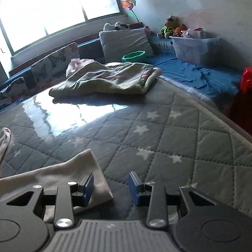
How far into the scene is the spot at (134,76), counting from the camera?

I'd say 36.8 centimetres.

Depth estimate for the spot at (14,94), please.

150.0 centimetres.

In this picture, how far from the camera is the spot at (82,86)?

Approximately 37.2 centimetres.

